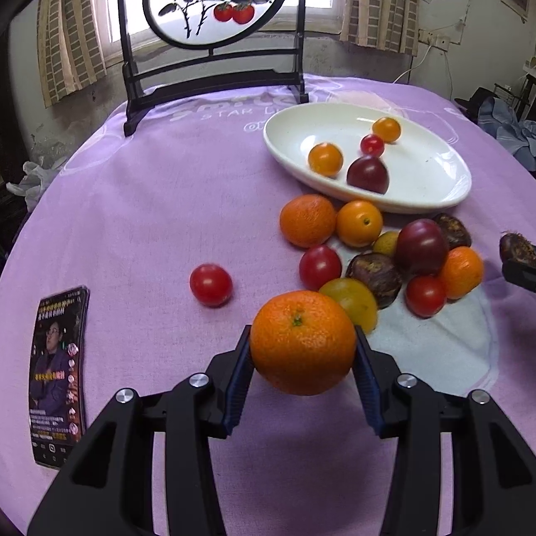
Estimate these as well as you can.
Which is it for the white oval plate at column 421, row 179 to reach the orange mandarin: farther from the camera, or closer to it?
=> Closer.
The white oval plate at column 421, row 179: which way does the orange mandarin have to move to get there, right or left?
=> Right.
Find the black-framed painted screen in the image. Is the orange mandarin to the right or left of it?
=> Right.
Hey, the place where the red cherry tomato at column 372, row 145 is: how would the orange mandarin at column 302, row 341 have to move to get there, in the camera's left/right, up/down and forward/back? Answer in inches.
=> Right 3.3 inches, up 6.8 inches, forward 7.0 inches.
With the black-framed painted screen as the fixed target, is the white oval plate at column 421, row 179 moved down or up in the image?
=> Up.
